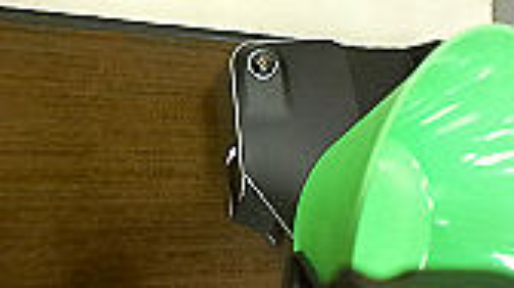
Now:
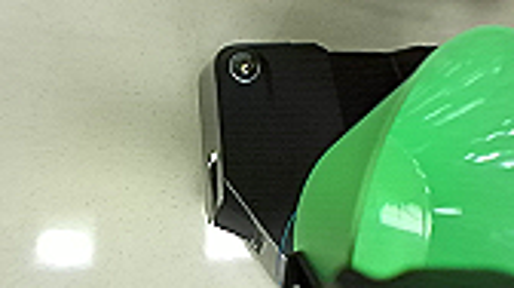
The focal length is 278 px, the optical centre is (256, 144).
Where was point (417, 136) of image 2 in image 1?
moved
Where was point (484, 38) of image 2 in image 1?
moved
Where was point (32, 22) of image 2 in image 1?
out of view
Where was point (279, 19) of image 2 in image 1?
out of view
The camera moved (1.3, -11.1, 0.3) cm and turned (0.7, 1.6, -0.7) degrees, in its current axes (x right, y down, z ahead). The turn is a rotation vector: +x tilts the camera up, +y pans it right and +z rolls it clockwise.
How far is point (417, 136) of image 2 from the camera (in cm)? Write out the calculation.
In image 1: it moved, so can't triangulate
Estimated depth ≈ 18.8 cm
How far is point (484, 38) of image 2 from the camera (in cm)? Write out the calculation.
In image 1: it moved, so can't triangulate
Estimated depth ≈ 14.4 cm
